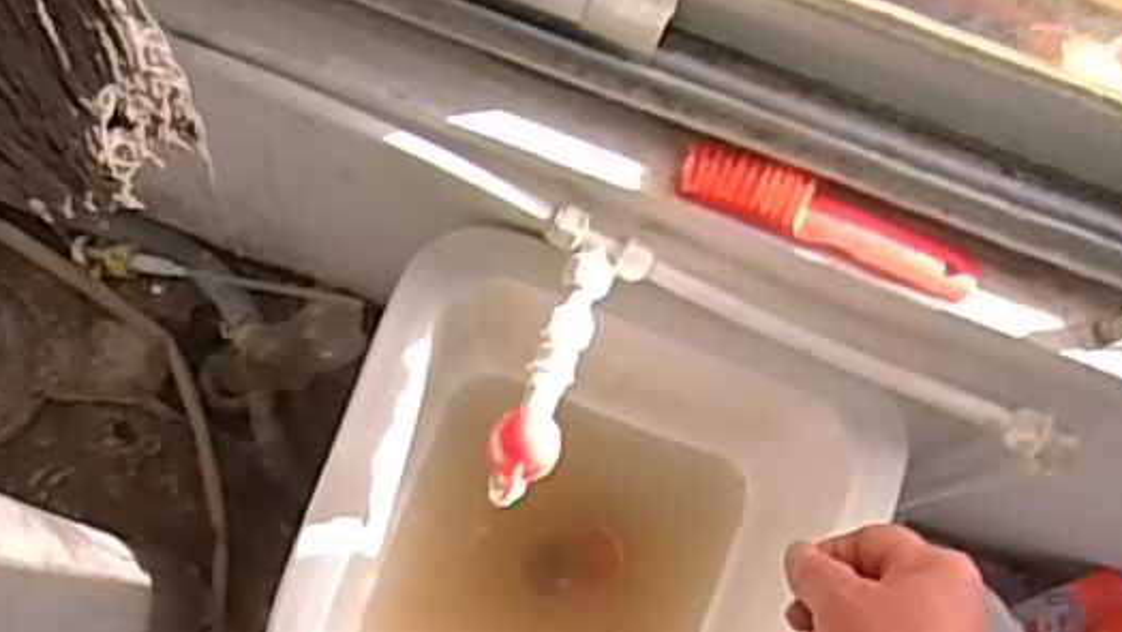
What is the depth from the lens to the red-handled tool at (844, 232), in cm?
72.5
